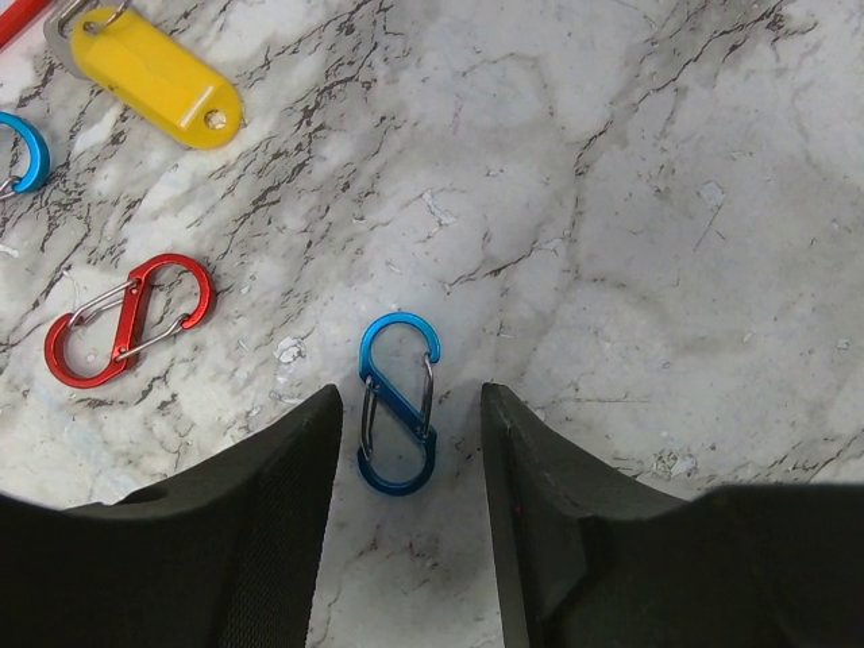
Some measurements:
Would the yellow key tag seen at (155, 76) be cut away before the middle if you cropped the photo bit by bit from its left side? Yes.
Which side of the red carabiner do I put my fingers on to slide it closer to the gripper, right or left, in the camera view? Left.
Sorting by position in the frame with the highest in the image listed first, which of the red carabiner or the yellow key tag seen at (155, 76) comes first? The yellow key tag.
